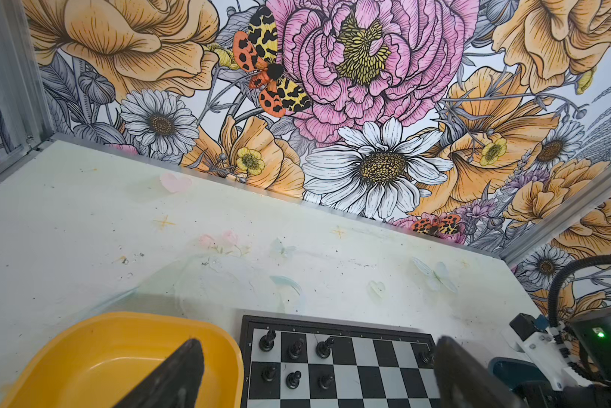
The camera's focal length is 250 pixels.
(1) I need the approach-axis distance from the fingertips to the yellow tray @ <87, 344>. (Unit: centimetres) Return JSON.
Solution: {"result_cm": 9.8}
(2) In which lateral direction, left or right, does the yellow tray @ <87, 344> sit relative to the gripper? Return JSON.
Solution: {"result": "left"}
